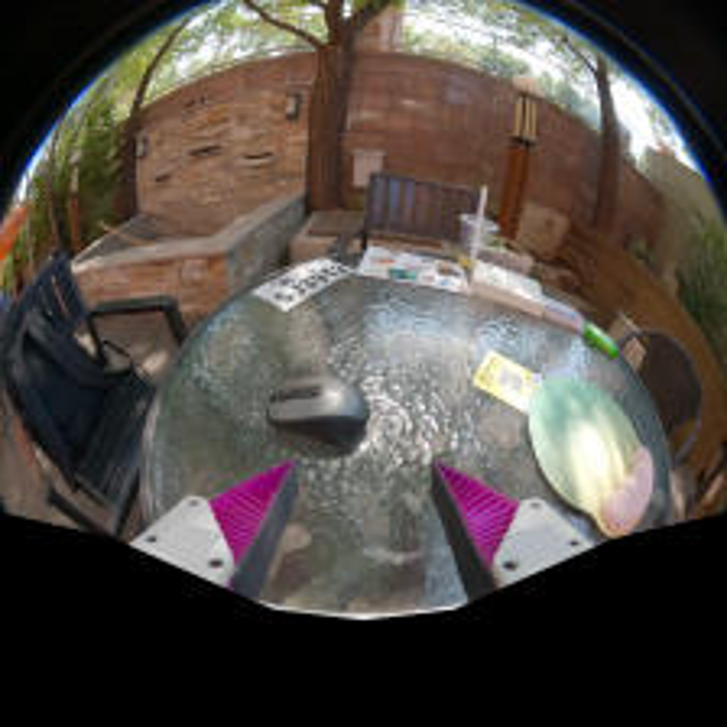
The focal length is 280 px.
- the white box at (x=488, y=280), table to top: 31 millimetres.
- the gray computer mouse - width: 57 millimetres.
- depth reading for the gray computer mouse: 230 millimetres.
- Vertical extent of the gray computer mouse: 36 millimetres.
